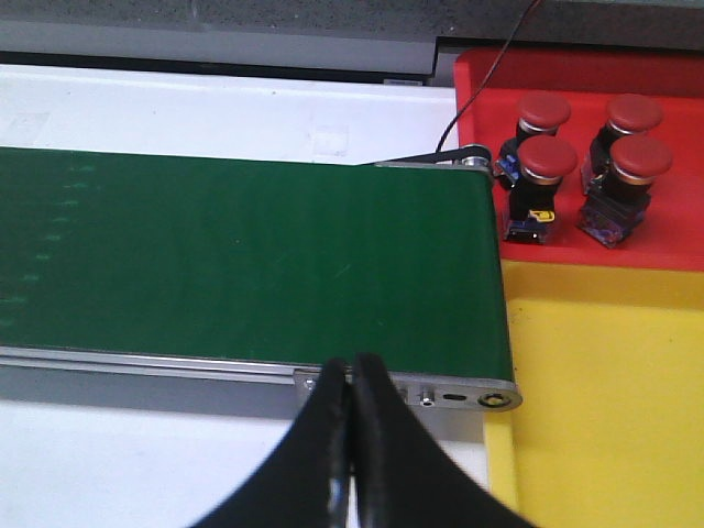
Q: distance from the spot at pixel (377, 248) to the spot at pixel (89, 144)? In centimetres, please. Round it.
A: 31 centimetres
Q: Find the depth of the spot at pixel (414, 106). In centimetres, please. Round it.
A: I'd say 51 centimetres.
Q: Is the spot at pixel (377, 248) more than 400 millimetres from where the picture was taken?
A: nope
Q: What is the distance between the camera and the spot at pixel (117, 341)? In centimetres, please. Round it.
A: Estimated at 28 centimetres.
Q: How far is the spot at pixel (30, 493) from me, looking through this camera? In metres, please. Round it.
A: Roughly 0.30 metres from the viewpoint.
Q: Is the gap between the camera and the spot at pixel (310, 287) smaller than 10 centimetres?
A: nope
